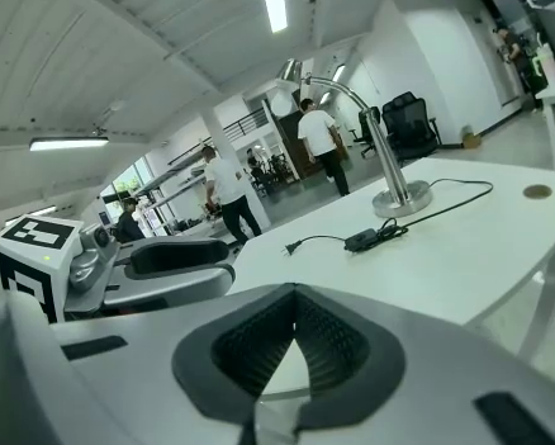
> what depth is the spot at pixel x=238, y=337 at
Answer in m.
0.07
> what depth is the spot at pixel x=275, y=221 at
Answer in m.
3.96
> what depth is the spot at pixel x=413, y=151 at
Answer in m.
2.04
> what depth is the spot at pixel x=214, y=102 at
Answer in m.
3.13
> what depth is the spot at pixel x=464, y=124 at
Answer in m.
1.94
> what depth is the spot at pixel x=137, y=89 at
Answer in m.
2.01
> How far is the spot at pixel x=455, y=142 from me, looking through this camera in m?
2.17
